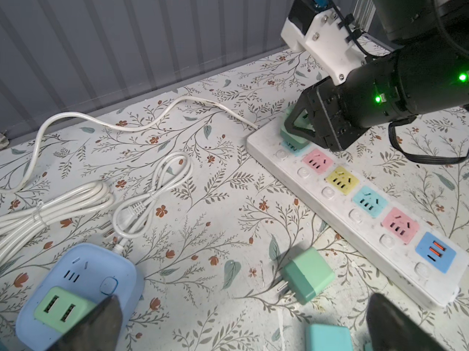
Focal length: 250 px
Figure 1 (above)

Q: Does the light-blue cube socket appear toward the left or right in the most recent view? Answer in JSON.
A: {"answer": "right"}
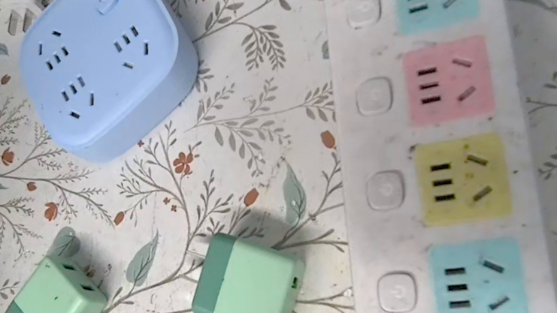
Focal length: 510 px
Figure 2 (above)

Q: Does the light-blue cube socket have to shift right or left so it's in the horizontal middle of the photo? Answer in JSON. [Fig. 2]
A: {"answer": "right"}
